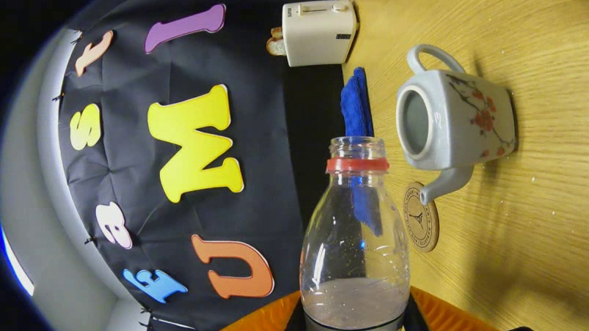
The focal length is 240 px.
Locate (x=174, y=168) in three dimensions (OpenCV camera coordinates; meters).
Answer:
(-0.402, -0.004, 0.705)

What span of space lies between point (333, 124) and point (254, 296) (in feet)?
2.470

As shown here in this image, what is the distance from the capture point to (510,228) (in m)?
0.088

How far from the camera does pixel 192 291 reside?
0.805 m

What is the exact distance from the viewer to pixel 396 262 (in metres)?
0.091

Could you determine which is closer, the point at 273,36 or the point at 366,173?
the point at 366,173

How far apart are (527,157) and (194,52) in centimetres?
81.1

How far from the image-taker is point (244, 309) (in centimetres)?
76.8

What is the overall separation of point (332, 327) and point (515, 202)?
0.417ft

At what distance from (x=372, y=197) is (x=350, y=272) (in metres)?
0.041

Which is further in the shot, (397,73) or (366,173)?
(397,73)

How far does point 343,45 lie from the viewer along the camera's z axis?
1.629 feet

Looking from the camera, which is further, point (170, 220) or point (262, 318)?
point (170, 220)

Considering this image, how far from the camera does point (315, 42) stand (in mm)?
483

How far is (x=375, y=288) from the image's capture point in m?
0.086

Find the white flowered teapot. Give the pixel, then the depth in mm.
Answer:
(457,121), 75 mm

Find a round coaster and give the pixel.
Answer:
[421,217]

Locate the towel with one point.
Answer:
(356, 102)

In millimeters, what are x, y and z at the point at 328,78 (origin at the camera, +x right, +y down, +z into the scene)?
(84, -293, 649)

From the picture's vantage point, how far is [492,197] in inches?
4.25
